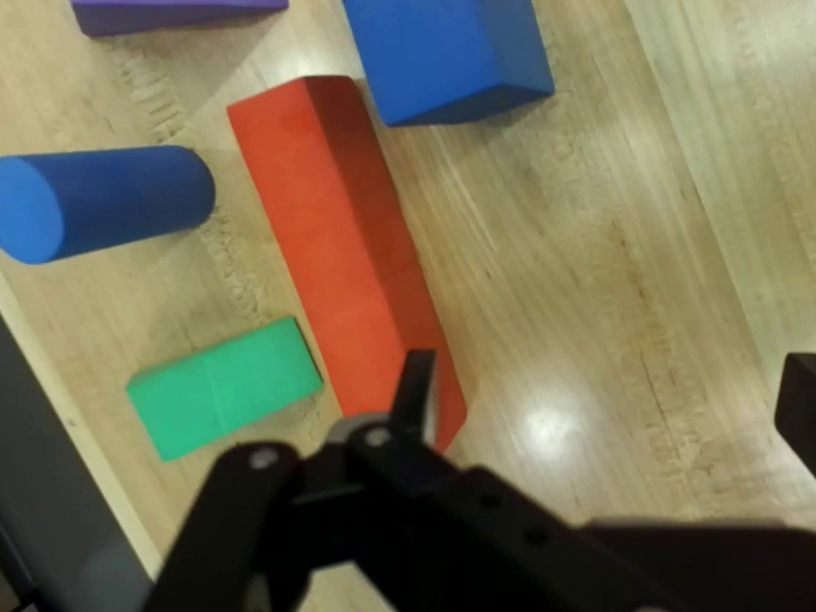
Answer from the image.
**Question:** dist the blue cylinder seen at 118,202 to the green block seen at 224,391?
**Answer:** Roughly 3.4 inches.

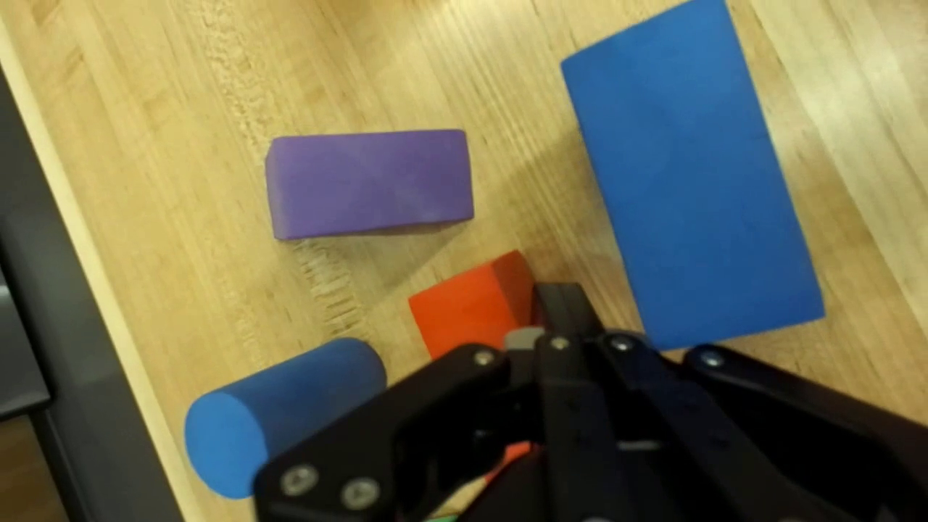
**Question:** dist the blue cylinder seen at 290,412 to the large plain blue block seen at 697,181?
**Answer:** Roughly 5.9 inches.

